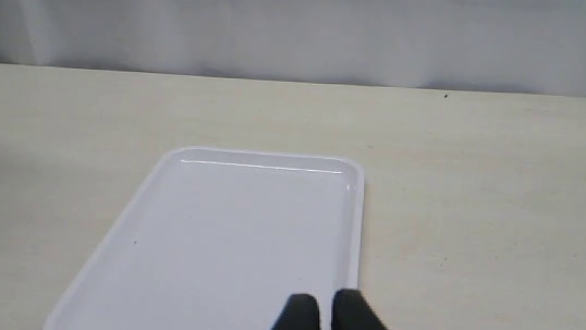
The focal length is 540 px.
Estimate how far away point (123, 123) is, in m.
0.610
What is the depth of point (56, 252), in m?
0.423
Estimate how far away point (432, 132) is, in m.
0.606
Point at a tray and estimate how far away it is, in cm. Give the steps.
Location: (226, 232)
Opposite edges: (93, 253), (357, 274)
Size in pixels = sqrt((357 - 93)^2 + (274 - 253)^2) = 265 px
Actual size: about 20.1 cm
Depth = focal length * actual size / size in pixels = 540 * 20.1 / 265 = 41.0 cm
